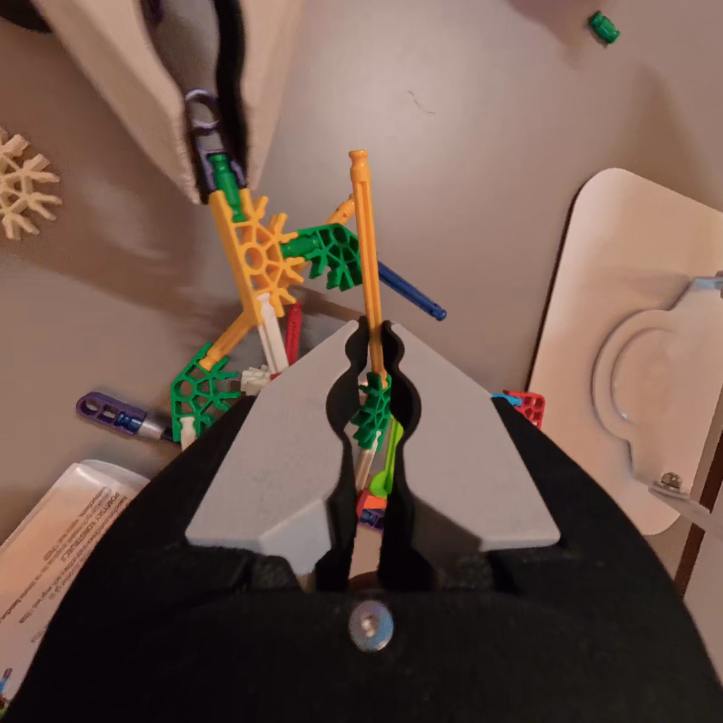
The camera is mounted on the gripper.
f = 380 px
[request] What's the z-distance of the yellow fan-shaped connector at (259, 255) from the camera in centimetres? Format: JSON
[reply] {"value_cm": 11.5}
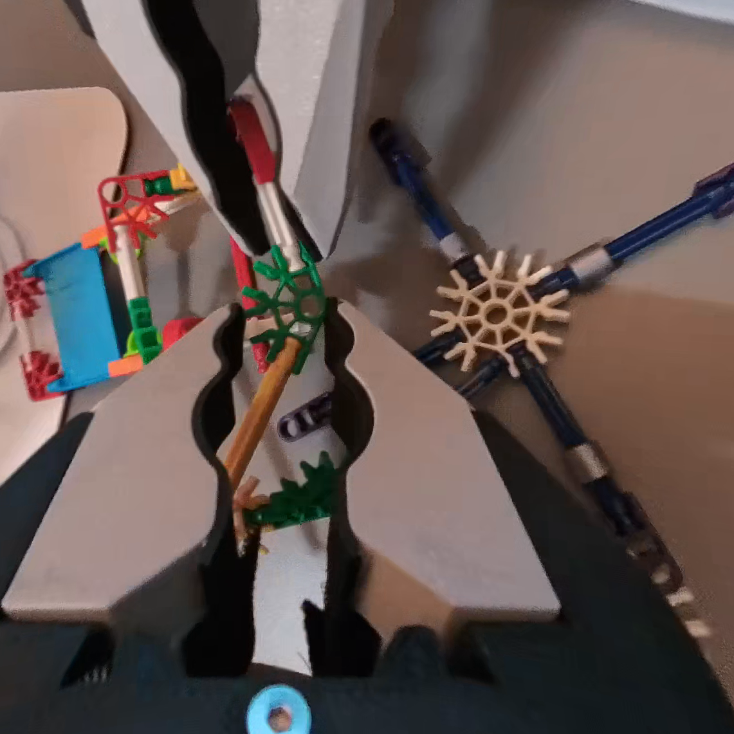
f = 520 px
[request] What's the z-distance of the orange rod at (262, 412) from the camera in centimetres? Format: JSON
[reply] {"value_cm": 13.4}
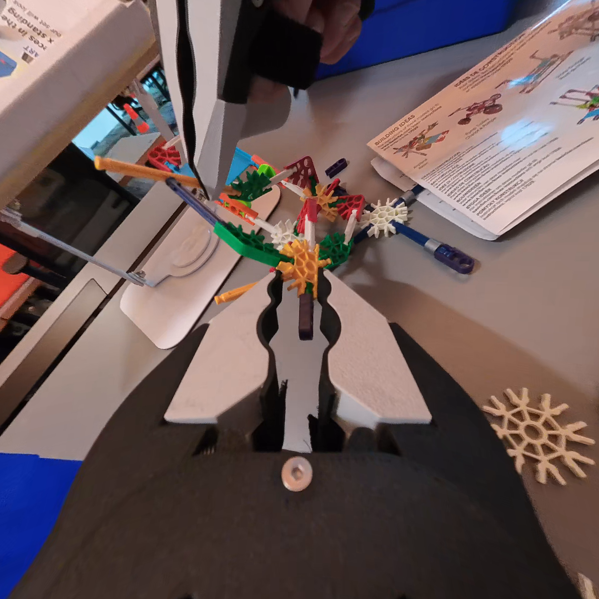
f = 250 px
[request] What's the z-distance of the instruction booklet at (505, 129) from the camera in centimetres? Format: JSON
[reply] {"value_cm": 17.7}
